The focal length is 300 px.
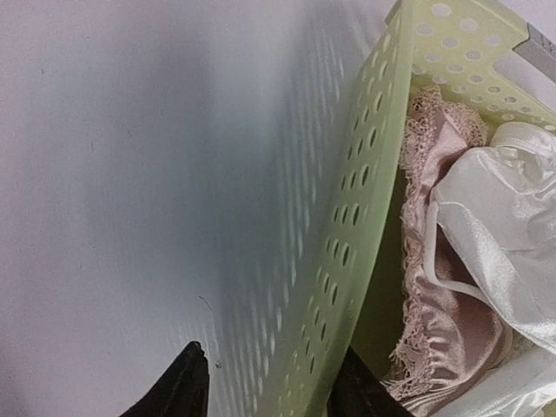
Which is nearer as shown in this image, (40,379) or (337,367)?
(337,367)

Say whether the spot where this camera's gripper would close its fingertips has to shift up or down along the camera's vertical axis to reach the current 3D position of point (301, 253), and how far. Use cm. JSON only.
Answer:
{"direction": "up", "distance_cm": 2.7}

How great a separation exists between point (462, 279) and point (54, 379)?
25.5 centimetres

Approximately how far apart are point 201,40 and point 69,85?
0.293 ft

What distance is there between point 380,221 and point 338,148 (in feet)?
0.295

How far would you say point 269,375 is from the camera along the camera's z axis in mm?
153

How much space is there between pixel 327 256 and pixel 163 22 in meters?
0.165

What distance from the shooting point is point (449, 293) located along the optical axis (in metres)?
0.109

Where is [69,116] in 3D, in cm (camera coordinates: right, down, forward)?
(-12.3, -5.3, 14.7)

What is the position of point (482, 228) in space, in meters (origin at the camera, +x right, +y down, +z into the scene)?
(0.097, 0.011, 0.112)

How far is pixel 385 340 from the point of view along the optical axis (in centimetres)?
14.2

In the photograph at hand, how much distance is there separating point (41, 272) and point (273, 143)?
164mm

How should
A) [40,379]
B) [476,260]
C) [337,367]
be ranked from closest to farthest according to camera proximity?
[337,367] → [476,260] → [40,379]

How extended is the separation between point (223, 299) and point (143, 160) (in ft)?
0.284

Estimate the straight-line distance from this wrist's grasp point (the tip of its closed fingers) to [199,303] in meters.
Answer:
0.069

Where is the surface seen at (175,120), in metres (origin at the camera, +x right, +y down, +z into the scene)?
(-0.052, -0.045, 0.152)

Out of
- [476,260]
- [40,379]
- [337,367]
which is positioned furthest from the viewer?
[40,379]

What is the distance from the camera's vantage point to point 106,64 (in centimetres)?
14.9

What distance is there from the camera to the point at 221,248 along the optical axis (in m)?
0.153

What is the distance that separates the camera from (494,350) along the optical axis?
0.109 meters

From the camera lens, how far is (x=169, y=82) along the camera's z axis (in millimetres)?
152

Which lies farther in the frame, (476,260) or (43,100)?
(43,100)

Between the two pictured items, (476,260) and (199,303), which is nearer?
(476,260)

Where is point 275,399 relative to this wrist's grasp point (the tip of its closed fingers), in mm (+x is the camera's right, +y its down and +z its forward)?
(4, 65, 60)

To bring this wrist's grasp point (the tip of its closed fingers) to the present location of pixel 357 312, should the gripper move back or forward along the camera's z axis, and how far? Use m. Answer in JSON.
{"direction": "back", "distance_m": 0.018}

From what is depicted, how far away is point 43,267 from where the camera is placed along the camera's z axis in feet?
0.475

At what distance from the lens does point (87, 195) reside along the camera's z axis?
0.148 m
